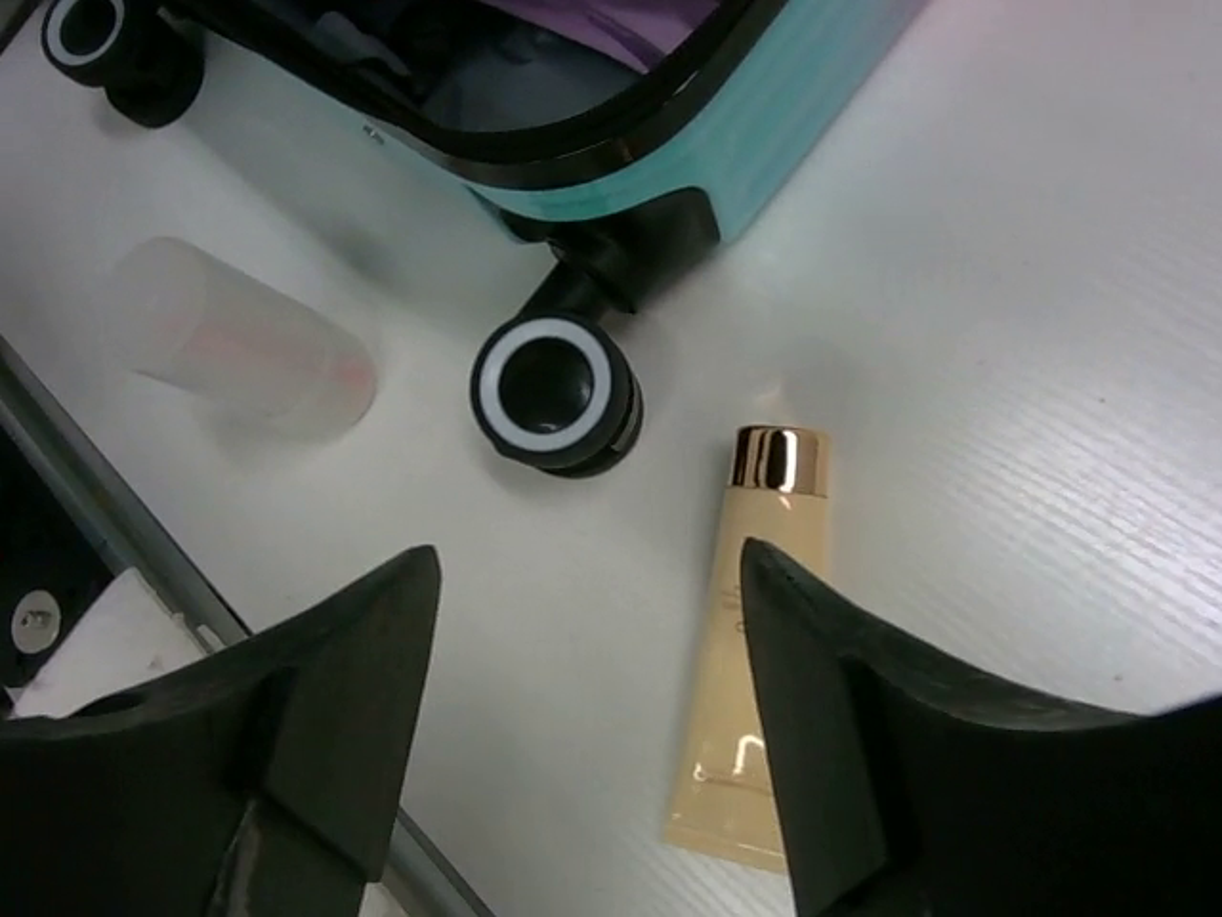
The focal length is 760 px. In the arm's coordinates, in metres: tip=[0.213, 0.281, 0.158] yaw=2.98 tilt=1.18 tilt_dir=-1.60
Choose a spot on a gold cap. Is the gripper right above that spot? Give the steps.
Gold cap: at (783, 459)
Going straight down, the gripper lands at: (704, 616)
Error right in the picture ≈ 0.032 m
Error up in the picture ≈ 0.046 m
Picture right, in the arm's axes = (cos(yaw), sin(yaw)) = (cos(2.98), sin(2.98)) = (-0.987, 0.161)
Picture up, in the arm's axes = (-sin(yaw), cos(yaw)) = (-0.161, -0.987)
Move = error right * picture right + error up * picture up = 0.032 * (-0.987, 0.161) + 0.046 * (-0.161, -0.987) = (-0.039, -0.040) m
New position = tip + move = (0.213, 0.281) + (-0.039, -0.040) = (0.174, 0.241) m
Distance to move = sqrt((-0.039)^2 + (-0.040)^2) = 0.056 m
Lined up (within 0.02 m)? 0.056 >= 0.02, so no
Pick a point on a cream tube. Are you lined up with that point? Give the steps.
Cream tube: at (722, 810)
Going straight down, the gripper lands at: (704, 616)
Error right in the picture ≈ 0.002 m
Error up in the picture ≈ -0.063 m
Picture right, in the arm's axes = (cos(yaw), sin(yaw)) = (cos(2.98), sin(2.98)) = (-0.987, 0.161)
Picture up, in the arm's axes = (-sin(yaw), cos(yaw)) = (-0.161, -0.987)
Move = error right * picture right + error up * picture up = 0.002 * (-0.987, 0.161) + (-0.063) * (-0.161, -0.987) = (0.008, 0.063) m
New position = tip + move = (0.213, 0.281) + (0.008, 0.063) = (0.221, 0.344) m
Distance to move = sqrt(0.008^2 + 0.063^2) = 0.064 m
Lined up (within 0.02 m)? 0.064 >= 0.02, so no
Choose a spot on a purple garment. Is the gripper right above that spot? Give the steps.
Purple garment: at (634, 33)
Going straight down, the gripper lands at: (704, 616)
Error right in the picture ≈ -0.012 m
Error up in the picture ≈ 0.222 m
Picture right, in the arm's axes = (cos(yaw), sin(yaw)) = (cos(2.98), sin(2.98)) = (-0.987, 0.161)
Picture up, in the arm's axes = (-sin(yaw), cos(yaw)) = (-0.161, -0.987)
Move = error right * picture right + error up * picture up = -0.012 * (-0.987, 0.161) + 0.222 * (-0.161, -0.987) = (-0.024, -0.221) m
New position = tip + move = (0.213, 0.281) + (-0.024, -0.221) = (0.189, 0.060) m
Distance to move = sqrt((-0.024)^2 + (-0.221)^2) = 0.222 m
Lined up (within 0.02 m)? 0.222 >= 0.02, so no
